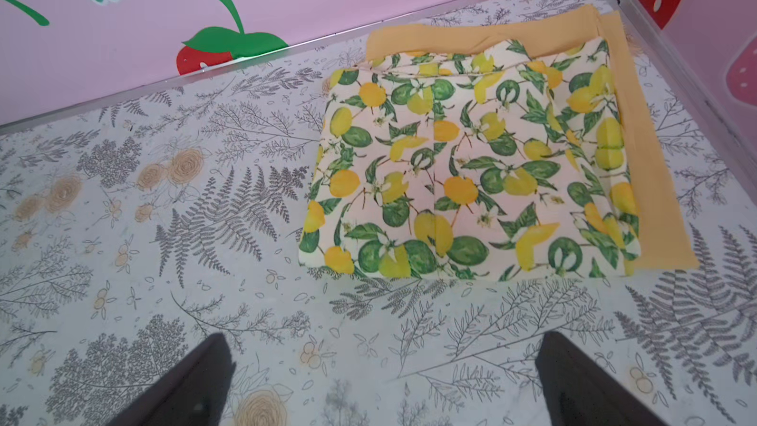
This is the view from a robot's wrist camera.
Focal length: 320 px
Is the yellow skirt at (657,187) at a distance of less than 55 cm from the tips of the gripper fingers? Return JSON.

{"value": true}

Would the gripper have to move left or right to meet the lemon skirt at (472,169)? Return JSON.

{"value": "right"}

